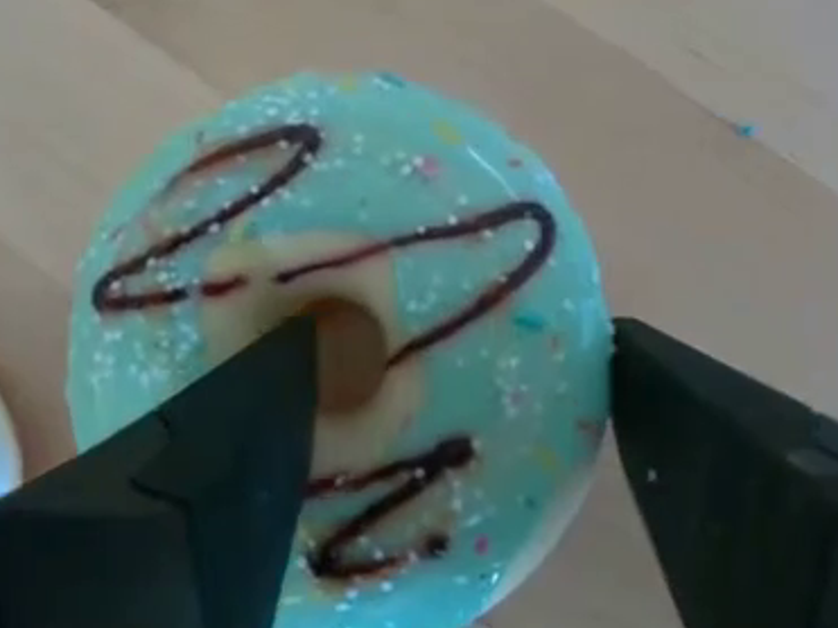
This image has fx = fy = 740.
- Is the green donut @ x=342, y=371 sitting left or right of the fingertips? Reply in plain English.
- Compared with the jaws, the green donut @ x=342, y=371 is off to the left.
- Checking: how far is the green donut @ x=342, y=371 from my camera right now? Reply in plain English.
- The camera is separated from the green donut @ x=342, y=371 by 3.7 inches.
